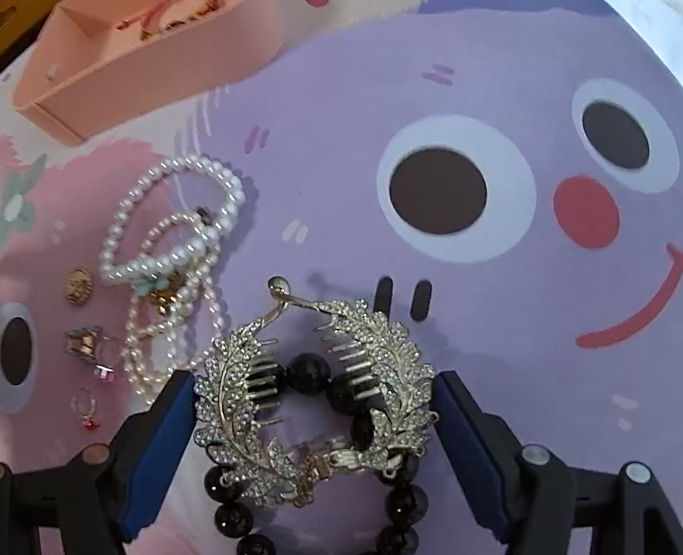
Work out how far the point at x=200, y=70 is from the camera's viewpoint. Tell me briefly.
Estimated at 17.0 centimeters.
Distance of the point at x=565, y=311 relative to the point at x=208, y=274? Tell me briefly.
Just about 14.5 centimeters.
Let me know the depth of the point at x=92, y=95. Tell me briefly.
Its depth is about 16.3 centimeters.
